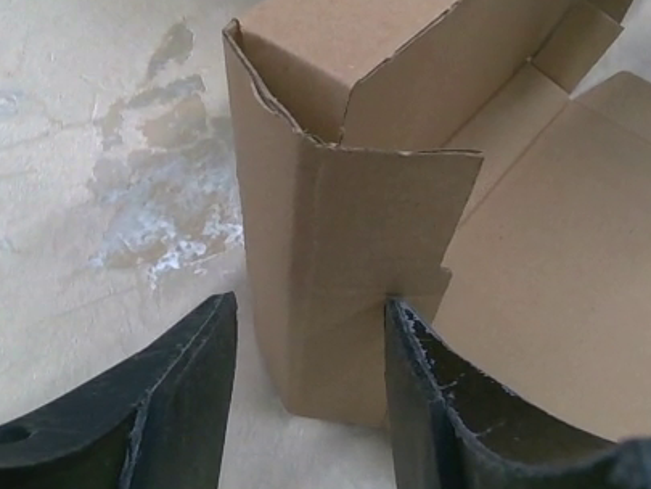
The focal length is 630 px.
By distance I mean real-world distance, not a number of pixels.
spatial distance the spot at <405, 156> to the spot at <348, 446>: 137 millimeters.
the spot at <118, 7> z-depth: 268 millimeters.
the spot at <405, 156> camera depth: 107 millimeters.
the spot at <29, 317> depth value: 209 millimeters.
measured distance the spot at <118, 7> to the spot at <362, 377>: 195 millimeters.
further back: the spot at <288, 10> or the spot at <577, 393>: The spot at <577, 393>.
